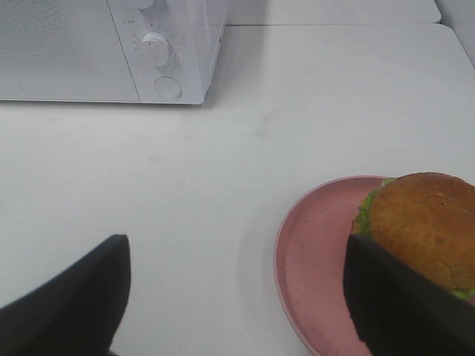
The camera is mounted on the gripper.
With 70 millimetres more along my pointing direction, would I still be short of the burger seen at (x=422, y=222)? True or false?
True.
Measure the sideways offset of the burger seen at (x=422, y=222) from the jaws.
14.3 centimetres to the right.
